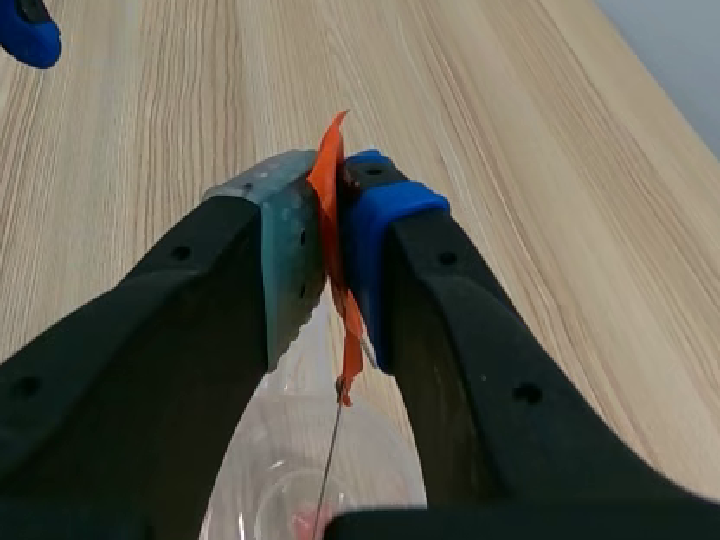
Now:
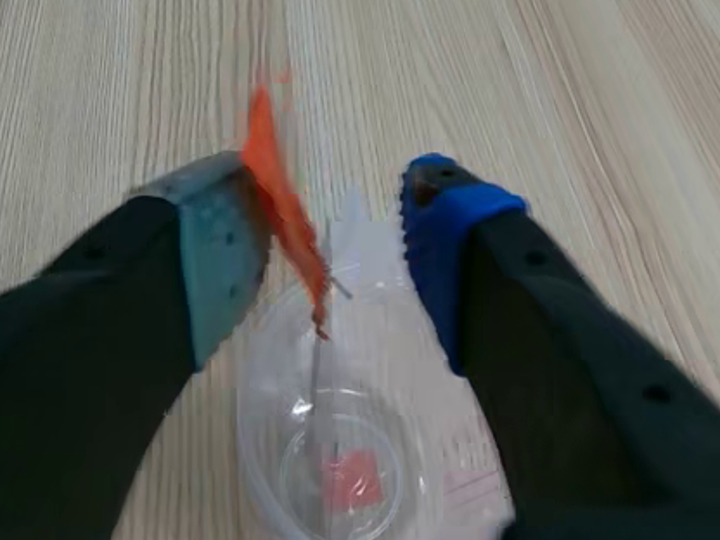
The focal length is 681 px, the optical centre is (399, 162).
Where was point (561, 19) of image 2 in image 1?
[491, 133]
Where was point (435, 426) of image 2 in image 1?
[385, 481]
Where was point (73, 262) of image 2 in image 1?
on the gripper
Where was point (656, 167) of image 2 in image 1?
[576, 251]
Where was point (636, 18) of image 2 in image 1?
[557, 125]
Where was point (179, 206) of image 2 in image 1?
on the gripper
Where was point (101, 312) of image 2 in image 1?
on the gripper
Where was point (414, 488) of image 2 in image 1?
hidden
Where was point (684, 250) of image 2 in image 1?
[602, 319]
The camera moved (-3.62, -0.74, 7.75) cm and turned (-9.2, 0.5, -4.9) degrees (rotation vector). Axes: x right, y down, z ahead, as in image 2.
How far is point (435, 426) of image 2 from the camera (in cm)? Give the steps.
Match in image 1: (385, 481)
Lens distortion: small
Corrected for the turn = (385, 481) rotated by (9.2, -0.5, 4.9) degrees = (359, 354)
Disparity in x = 359 - 435 = -76 px
Pixels from centre = 359 - 399 = -40 px
Depth = (focal length × move right - pixels from centre × move ahead) / disparity = (681 × (-3.62) - (-40) × 7.75) / (-76) = (-2465.22 - (-310)) / (-76) = -2155.22 / (-76) = 28.4 cm
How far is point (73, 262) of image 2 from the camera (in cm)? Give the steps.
Match in image 1: it moves with the camera, so can't triangulate
Depth by eye ≈ 8.6 cm
